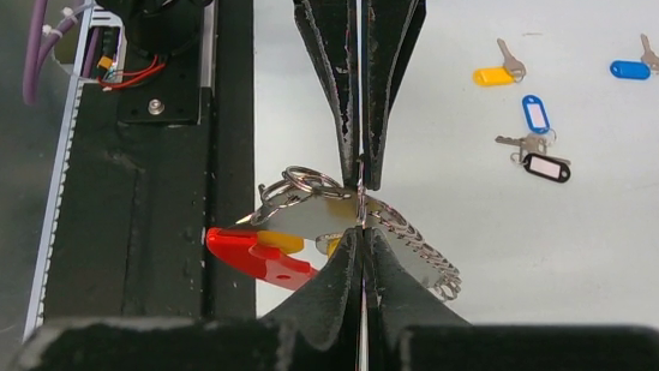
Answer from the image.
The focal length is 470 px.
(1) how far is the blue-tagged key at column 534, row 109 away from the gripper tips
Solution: 40 cm.
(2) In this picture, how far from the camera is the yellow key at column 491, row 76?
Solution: 50 cm.
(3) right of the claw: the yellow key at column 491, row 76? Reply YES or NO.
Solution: YES.
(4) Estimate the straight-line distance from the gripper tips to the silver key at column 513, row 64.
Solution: 43 cm.
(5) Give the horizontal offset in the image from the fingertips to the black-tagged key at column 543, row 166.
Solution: 17 cm right.
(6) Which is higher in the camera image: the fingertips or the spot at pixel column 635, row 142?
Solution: The spot at pixel column 635, row 142.
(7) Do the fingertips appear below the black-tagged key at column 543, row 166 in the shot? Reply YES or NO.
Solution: YES.
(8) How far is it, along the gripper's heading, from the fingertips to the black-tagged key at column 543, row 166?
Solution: 22 cm.
